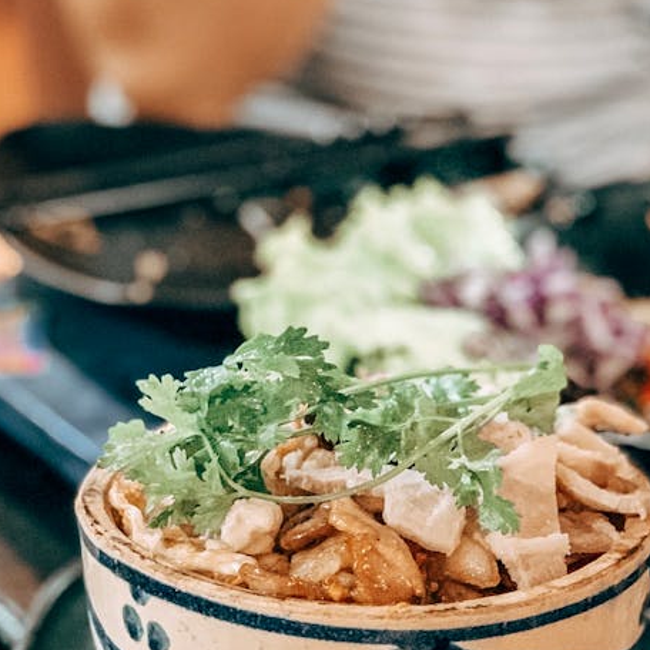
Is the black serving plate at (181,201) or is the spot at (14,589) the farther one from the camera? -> black serving plate at (181,201)
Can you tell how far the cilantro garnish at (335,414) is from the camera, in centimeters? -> 45.3
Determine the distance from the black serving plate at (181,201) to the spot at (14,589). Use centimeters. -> 33.5
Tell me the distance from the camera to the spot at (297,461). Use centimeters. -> 46.5
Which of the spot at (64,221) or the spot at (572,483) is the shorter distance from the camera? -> spot at (572,483)
